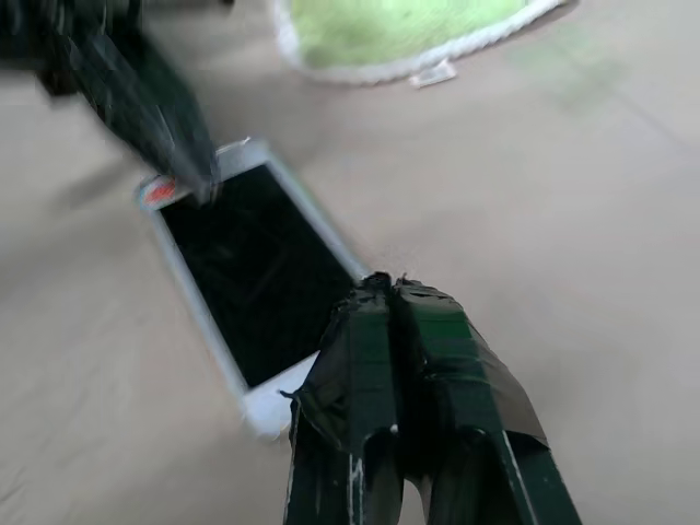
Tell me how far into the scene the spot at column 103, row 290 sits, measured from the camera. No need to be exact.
16 centimetres.
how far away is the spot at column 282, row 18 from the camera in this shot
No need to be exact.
24 centimetres.
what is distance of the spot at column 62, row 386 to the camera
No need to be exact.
14 centimetres.
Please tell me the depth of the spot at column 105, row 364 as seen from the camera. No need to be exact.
14 centimetres.
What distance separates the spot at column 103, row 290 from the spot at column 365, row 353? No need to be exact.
13 centimetres.
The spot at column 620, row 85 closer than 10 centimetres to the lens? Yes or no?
No.
